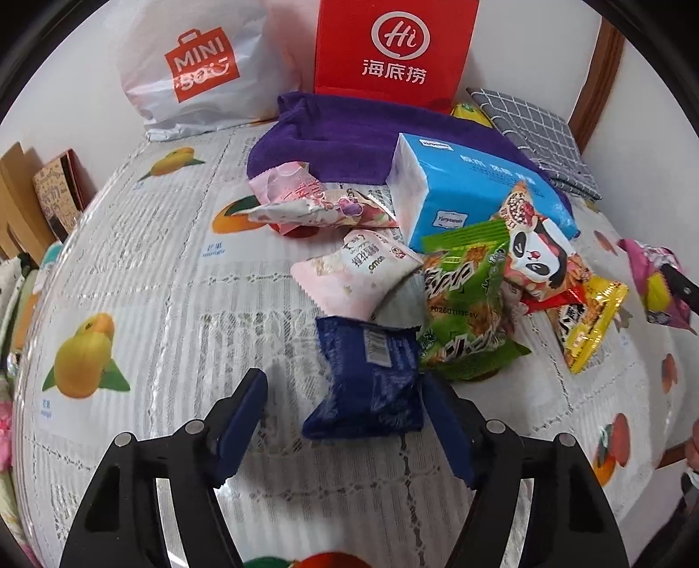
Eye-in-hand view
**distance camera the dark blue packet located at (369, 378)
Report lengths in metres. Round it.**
About 0.10 m

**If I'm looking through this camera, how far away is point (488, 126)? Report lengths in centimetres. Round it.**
About 33 cm

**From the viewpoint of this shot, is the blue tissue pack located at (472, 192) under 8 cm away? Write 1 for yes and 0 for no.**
0

